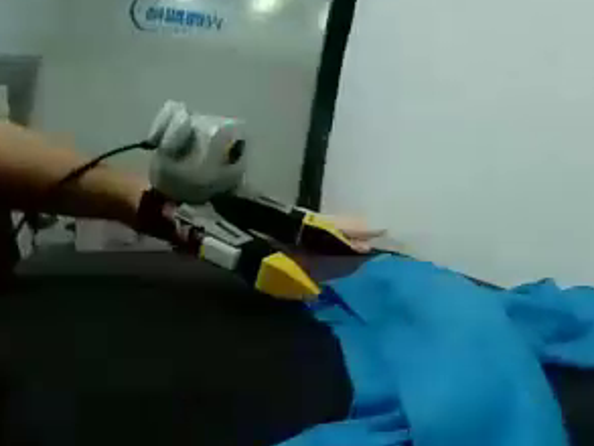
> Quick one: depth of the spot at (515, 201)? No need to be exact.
~24 in
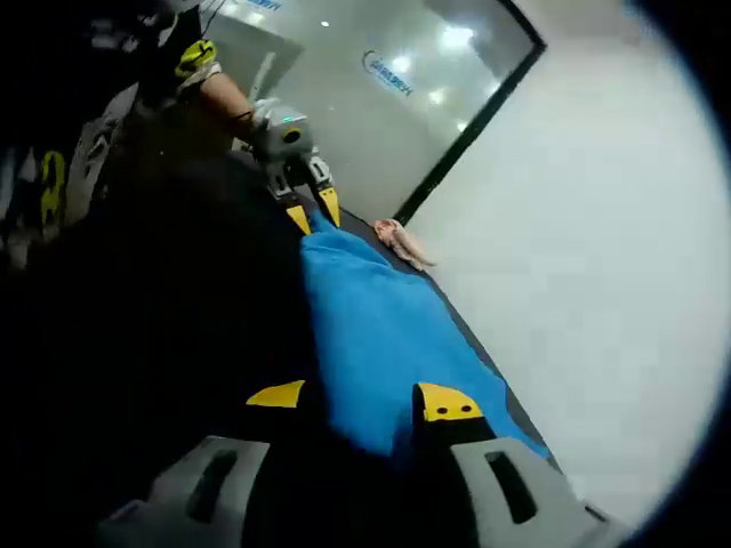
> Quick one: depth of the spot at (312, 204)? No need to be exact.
~20 in
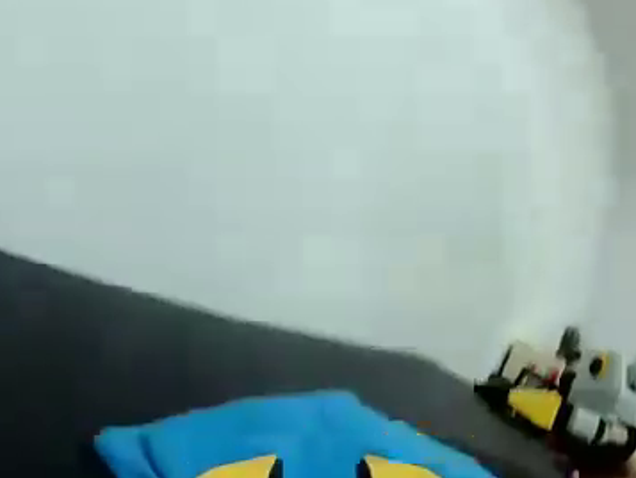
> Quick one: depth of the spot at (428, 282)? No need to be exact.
~32 in
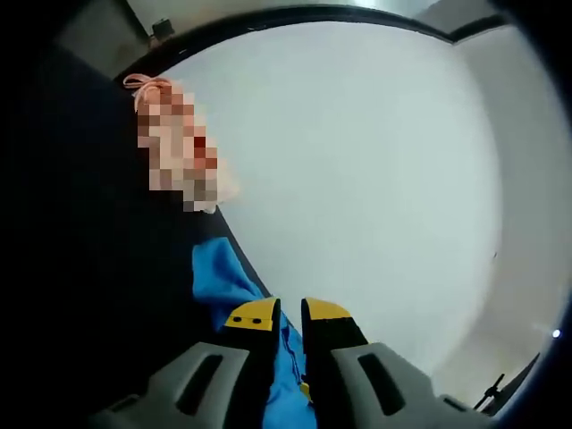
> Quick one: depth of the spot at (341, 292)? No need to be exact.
~19 in
